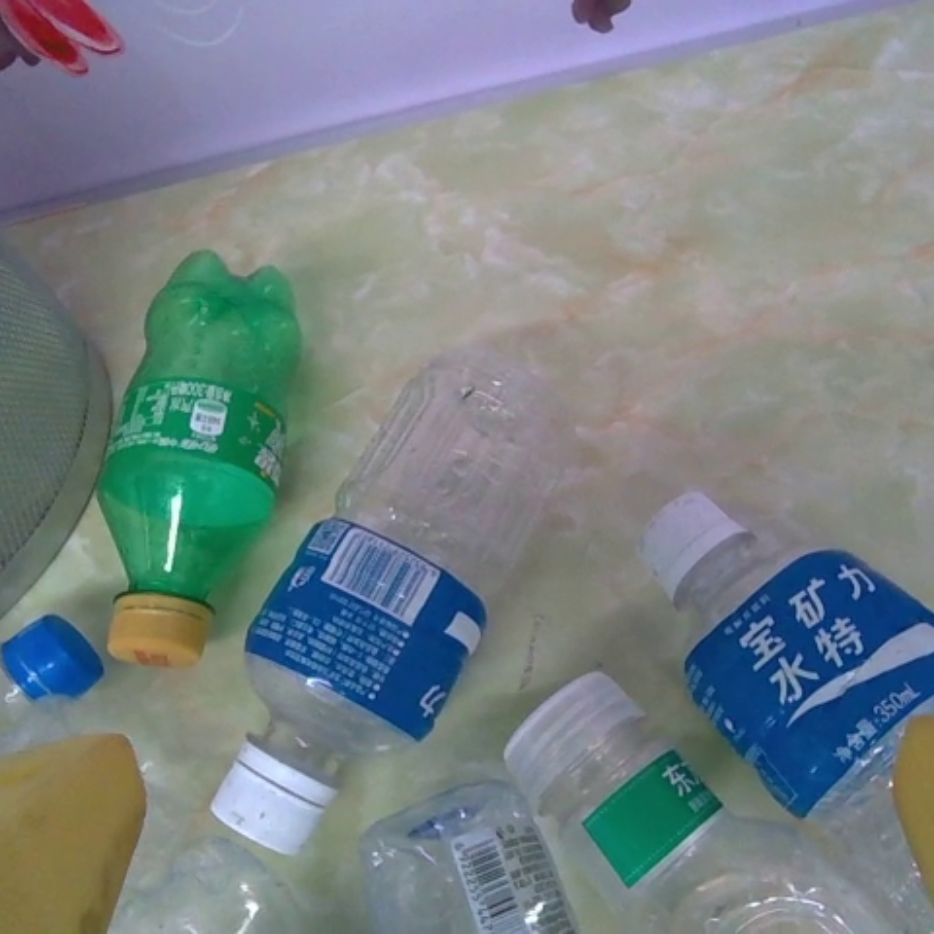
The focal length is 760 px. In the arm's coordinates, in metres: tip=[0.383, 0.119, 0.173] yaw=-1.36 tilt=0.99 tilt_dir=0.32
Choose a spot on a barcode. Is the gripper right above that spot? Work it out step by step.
Barcode: at (372, 569)
Going straight down, the gripper lands at: (598, 847)
Error right in the picture ≈ -0.056 m
Error up in the picture ≈ 0.071 m
Picture right, in the arm's axes = (cos(yaw), sin(yaw)) = (cos(-1.36), sin(-1.36)) = (0.209, -0.978)
Picture up, in the arm's axes = (-sin(yaw), cos(yaw)) = (0.978, 0.209)
Move = error right * picture right + error up * picture up = -0.056 * (0.209, -0.978) + 0.071 * (0.978, 0.209) = (0.058, 0.070) m
Goal = tip + move = (0.383, 0.119) + (0.058, 0.070) = (0.441, 0.189) m
Distance to move = sqrt(0.058^2 + 0.070^2) = 0.091 m
Lined up (within 0.02 m)? 0.091 >= 0.02, so no
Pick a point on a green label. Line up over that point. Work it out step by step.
Green label: at (666, 802)
Going straight down, the gripper lands at: (598, 847)
Error right in the picture ≈ 0.017 m
Error up in the picture ≈ 0.009 m
Picture right, in the arm's axes = (cos(yaw), sin(yaw)) = (cos(-1.36), sin(-1.36)) = (0.209, -0.978)
Picture up, in the arm's axes = (-sin(yaw), cos(yaw)) = (0.978, 0.209)
Move = error right * picture right + error up * picture up = 0.017 * (0.209, -0.978) + 0.009 * (0.978, 0.209) = (0.012, -0.015) m
Goal = tip + move = (0.383, 0.119) + (0.012, -0.015) = (0.395, 0.104) m
Distance to move = sqrt(0.012^2 + (-0.015)^2) = 0.019 m
Lined up before the move (within 0.02 m)? 0.019 < 0.02, so yes
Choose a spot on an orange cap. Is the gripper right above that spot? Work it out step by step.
Orange cap: at (156, 627)
Going straight down, the gripper lands at: (598, 847)
Error right in the picture ≈ -0.137 m
Error up in the picture ≈ 0.068 m
Picture right, in the arm's axes = (cos(yaw), sin(yaw)) = (cos(-1.36), sin(-1.36)) = (0.209, -0.978)
Picture up, in the arm's axes = (-sin(yaw), cos(yaw)) = (0.978, 0.209)
Move = error right * picture right + error up * picture up = -0.137 * (0.209, -0.978) + 0.068 * (0.978, 0.209) = (0.038, 0.148) m
Goal = tip + move = (0.383, 0.119) + (0.038, 0.148) = (0.421, 0.267) m
Distance to move = sqrt(0.038^2 + 0.148^2) = 0.153 m
Lined up (within 0.02 m)? 0.153 >= 0.02, so no
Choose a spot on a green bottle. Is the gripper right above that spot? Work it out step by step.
Green bottle: at (191, 471)
Going straight down, the gripper lands at: (598, 847)
Error right in the picture ≈ -0.127 m
Error up in the picture ≈ 0.118 m
Picture right, in the arm's axes = (cos(yaw), sin(yaw)) = (cos(-1.36), sin(-1.36)) = (0.209, -0.978)
Picture up, in the arm's axes = (-sin(yaw), cos(yaw)) = (0.978, 0.209)
Move = error right * picture right + error up * picture up = -0.127 * (0.209, -0.978) + 0.118 * (0.978, 0.209) = (0.089, 0.149) m
Goal = tip + move = (0.383, 0.119) + (0.089, 0.149) = (0.472, 0.268) m
Distance to move = sqrt(0.089^2 + 0.149^2) = 0.174 m
Lined up (within 0.02 m)? 0.174 >= 0.02, so no
